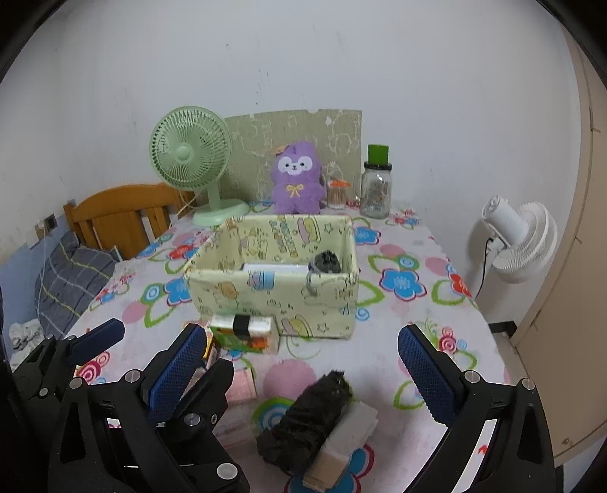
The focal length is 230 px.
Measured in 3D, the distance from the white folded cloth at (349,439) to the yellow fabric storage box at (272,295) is 16.2 cm.
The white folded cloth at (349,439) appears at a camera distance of 15.5 cm.
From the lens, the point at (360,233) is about 50.7 cm away.
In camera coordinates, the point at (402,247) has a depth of 44.9 cm.
